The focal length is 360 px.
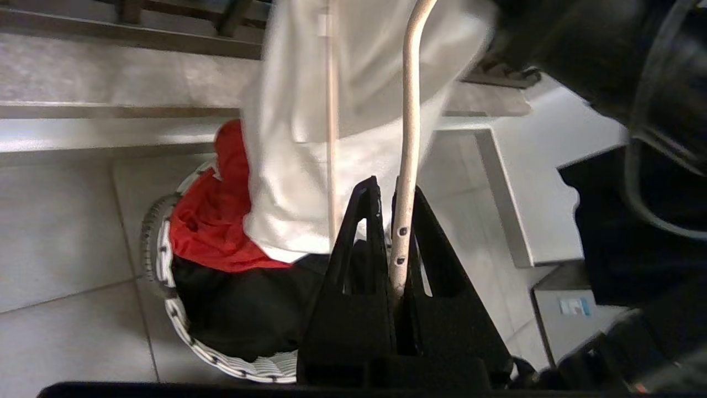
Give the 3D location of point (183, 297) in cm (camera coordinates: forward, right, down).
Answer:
(45.6, -22.0, 12.0)

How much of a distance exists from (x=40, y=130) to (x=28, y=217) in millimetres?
170

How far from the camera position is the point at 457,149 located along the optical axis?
1.394 m

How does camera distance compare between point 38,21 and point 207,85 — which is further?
point 207,85

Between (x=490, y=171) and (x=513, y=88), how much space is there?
0.366 meters

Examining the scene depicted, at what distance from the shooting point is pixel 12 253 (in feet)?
1.913

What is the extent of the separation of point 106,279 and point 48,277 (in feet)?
0.266

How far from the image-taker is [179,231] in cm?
44.3

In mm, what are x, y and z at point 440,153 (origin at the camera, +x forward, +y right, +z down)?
(1325, 308, -178)

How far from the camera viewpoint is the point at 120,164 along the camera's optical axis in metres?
0.702

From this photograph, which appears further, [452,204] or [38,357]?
[452,204]

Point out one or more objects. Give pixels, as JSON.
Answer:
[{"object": "hanger", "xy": [410, 127]}]

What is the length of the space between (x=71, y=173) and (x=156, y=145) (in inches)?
5.94

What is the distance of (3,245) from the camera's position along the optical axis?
0.579 m

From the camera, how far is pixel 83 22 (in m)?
0.433

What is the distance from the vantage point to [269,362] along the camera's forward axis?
50.8cm

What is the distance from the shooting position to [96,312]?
0.631 meters

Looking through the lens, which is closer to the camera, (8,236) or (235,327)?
(235,327)
